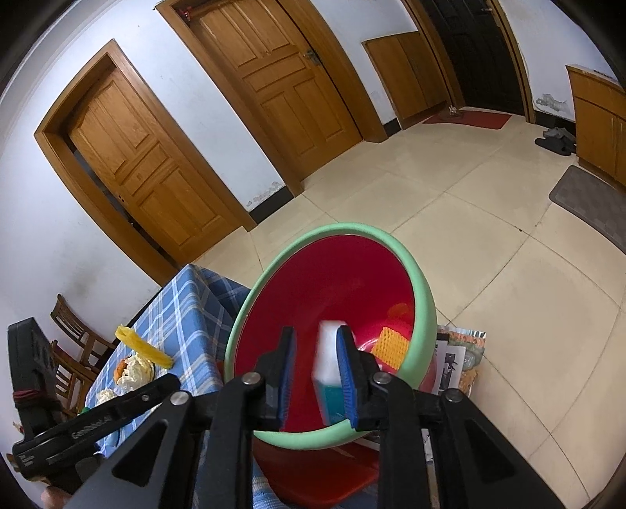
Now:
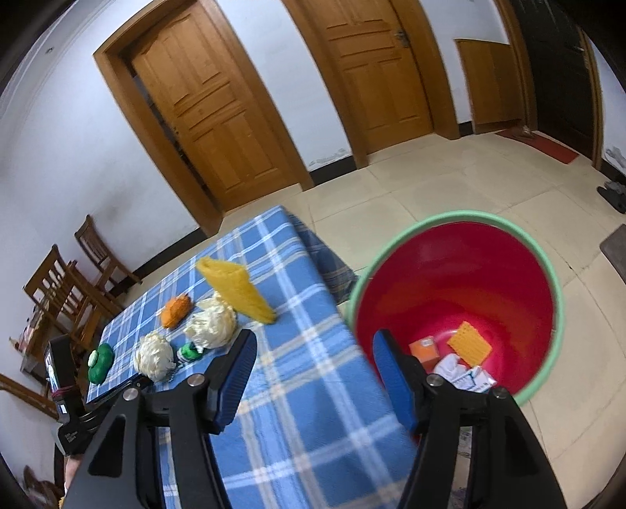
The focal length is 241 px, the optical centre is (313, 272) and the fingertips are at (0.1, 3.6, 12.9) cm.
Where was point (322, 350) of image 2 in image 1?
[193, 383]
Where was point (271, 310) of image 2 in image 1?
[169, 358]
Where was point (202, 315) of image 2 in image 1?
[127, 369]
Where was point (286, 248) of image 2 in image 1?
[184, 304]
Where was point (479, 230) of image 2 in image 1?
[341, 242]
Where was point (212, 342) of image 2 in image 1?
[136, 387]
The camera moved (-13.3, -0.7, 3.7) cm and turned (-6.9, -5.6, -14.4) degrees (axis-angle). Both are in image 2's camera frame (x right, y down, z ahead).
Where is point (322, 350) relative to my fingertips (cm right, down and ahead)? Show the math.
In image 1: (193, 383)
Lens distortion: too large to triangulate
Depth by eye ≈ 19.5 cm
Right of the camera ≈ 0.8 cm
Down from the camera ≈ 6.6 cm
From the fingertips = (right, down, depth) − fingertips = (0.8, 6.6, 19.5) − (0.1, 3.6, 12.9) = (0.7, 3.0, 6.6) cm
Between the fingers? no
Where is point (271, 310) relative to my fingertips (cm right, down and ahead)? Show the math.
In image 1: (169, 358)
Lens distortion: too large to triangulate
Depth by eye ≈ 23.3 cm
Right of the camera ≈ -4.2 cm
Down from the camera ≈ 3.8 cm
From the fingertips = (right, down, depth) − fingertips = (-4.2, 3.8, 23.3) − (0.1, 3.6, 12.9) = (-4.3, 0.2, 10.4) cm
Between the fingers? no
